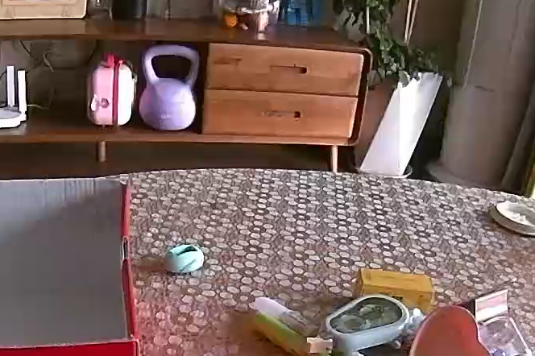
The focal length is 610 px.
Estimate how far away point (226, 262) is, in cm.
61.0
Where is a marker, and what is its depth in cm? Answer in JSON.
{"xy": [284, 334], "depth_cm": 48.9}
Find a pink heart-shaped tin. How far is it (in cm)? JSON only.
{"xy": [458, 346], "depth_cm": 45.7}
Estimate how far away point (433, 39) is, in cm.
199.1
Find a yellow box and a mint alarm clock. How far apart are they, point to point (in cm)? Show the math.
Yellow box: pixel (393, 286), depth ≈ 53.9 cm
Mint alarm clock: pixel (365, 320), depth ≈ 48.4 cm
Gap in the image plane ≈ 4.4 cm
Depth gap = 53.9 − 48.4 = 5.5 cm
Straight-line distance = √(gap in the image plane² + depth gap²) = √(4.4² + 5.5²) = 7.0 cm
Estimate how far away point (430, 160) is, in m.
2.24
